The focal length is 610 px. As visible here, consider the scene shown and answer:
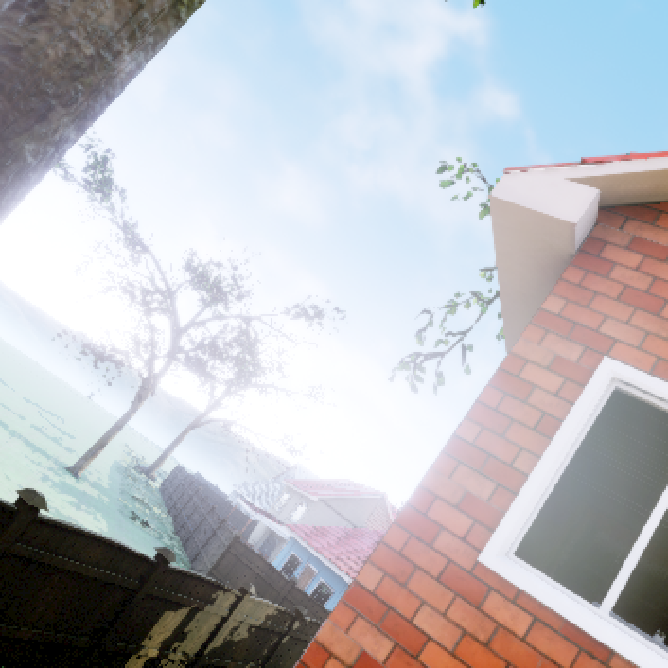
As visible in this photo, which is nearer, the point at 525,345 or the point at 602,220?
the point at 525,345

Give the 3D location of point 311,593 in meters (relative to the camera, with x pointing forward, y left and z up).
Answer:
(26.33, 0.95, -11.69)

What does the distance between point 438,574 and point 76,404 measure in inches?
3338

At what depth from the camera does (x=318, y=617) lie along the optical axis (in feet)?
68.0

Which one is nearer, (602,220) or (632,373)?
(632,373)

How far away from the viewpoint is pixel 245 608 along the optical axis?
40.9 ft

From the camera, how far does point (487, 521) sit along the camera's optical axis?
3.17 meters

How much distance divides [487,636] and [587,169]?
9.43 ft

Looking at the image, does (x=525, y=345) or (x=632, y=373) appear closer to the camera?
(x=632, y=373)

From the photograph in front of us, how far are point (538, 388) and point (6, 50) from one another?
2920 millimetres

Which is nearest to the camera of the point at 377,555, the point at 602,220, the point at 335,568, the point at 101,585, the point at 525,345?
the point at 377,555

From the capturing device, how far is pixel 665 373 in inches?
130

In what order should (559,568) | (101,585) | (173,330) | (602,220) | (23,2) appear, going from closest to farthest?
(23,2) → (602,220) → (559,568) → (101,585) → (173,330)

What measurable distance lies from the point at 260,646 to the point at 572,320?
12946 millimetres

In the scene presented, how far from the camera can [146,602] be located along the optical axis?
32.2 ft

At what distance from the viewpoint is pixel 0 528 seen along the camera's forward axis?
7.16 m

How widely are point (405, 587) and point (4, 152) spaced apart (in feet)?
8.62

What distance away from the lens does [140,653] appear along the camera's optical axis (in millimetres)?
10209

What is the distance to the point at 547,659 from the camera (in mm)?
2731

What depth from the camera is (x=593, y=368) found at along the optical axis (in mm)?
3452

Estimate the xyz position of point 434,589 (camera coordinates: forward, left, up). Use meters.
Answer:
(3.06, -0.54, -1.35)

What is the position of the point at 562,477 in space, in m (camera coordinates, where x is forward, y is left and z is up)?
(3.27, -1.29, -0.82)

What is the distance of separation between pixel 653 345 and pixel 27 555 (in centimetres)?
750
